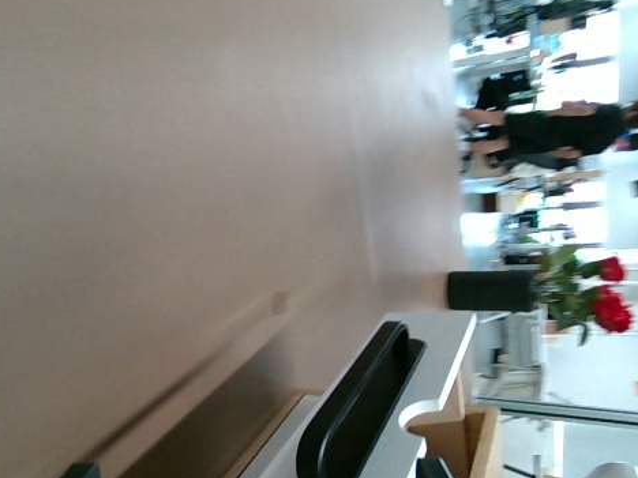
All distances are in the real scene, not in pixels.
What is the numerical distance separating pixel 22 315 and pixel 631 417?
1.59 m

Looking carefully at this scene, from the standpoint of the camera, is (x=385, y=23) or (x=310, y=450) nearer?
(x=310, y=450)

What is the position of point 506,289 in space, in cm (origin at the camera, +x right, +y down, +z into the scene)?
(40.9, 11.1, 116.7)

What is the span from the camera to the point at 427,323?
0.44m

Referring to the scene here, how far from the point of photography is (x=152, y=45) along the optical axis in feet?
1.26

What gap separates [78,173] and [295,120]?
0.31 metres

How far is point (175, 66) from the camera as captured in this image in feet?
1.34

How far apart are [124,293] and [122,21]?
18.5 centimetres

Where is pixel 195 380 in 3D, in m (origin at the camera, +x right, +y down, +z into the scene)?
(-0.098, 0.113, 0.411)

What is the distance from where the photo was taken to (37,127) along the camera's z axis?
29.6 cm

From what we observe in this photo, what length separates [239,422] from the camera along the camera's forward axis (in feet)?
1.51

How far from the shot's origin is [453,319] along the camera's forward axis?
43.8cm

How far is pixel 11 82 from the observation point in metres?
0.28

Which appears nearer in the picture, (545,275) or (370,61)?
(370,61)

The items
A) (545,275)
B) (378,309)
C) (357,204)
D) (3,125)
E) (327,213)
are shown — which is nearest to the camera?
(3,125)

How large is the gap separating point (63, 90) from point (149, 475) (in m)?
0.26

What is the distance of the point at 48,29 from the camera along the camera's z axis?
1.005ft

